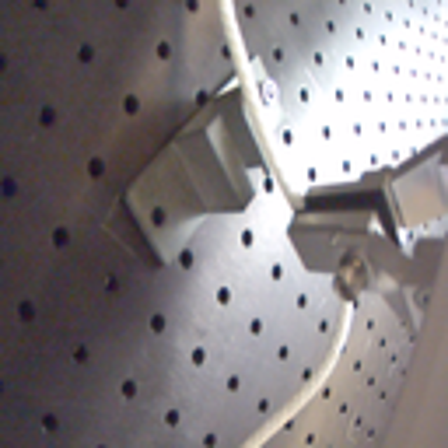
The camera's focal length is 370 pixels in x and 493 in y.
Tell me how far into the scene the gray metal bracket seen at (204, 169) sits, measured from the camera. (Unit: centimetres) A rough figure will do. 14
